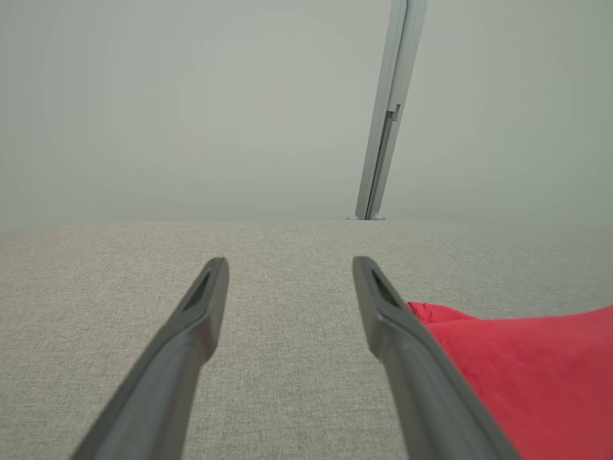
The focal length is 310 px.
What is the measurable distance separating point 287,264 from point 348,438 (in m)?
0.18

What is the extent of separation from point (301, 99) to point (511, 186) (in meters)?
0.57

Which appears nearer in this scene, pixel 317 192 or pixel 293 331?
pixel 293 331

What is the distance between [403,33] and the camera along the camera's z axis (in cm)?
59.1

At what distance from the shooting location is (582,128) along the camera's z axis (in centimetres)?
73.6

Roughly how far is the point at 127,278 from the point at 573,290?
467 millimetres

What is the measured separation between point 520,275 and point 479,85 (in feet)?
1.57

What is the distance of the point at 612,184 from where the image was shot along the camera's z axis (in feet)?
2.72

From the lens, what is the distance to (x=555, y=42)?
63.1 cm

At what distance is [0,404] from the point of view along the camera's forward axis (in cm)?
19.1

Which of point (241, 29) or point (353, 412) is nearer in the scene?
point (353, 412)

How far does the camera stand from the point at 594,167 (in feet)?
2.61

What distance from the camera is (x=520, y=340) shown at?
0.23 m

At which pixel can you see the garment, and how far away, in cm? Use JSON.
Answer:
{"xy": [559, 377], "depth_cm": 21.2}

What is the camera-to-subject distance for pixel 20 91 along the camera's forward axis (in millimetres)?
534

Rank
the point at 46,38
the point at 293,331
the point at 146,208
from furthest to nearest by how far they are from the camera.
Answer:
the point at 146,208, the point at 46,38, the point at 293,331

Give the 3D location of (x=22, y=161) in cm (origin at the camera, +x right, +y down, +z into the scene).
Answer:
(-56.6, -13.5, 59.6)

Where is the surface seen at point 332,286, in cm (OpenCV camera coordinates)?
(2.5, 5.5, 31.5)
